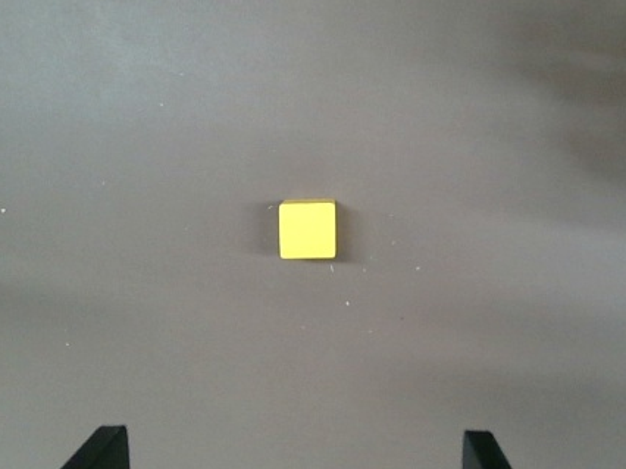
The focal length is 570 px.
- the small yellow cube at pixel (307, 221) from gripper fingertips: 354 mm
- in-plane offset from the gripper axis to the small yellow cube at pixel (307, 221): left by 13 mm; up by 34 mm
